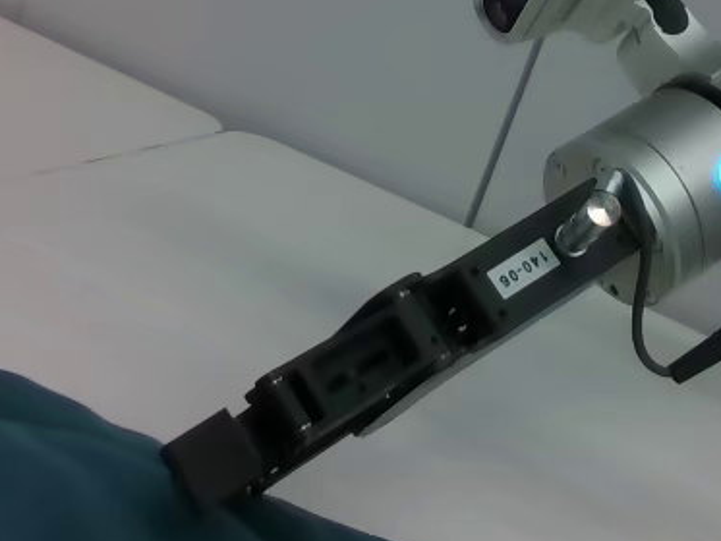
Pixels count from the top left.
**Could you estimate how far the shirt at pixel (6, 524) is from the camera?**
14.5 inches

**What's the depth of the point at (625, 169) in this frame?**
15.1 inches

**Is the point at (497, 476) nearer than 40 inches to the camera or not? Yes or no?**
yes

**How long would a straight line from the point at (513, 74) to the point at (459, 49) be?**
1.6 inches

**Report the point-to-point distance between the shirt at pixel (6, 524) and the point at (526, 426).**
10.4 inches

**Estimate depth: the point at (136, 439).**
16.8 inches

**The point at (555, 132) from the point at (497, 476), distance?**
13.5 inches

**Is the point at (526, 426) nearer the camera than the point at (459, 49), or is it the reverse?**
the point at (526, 426)

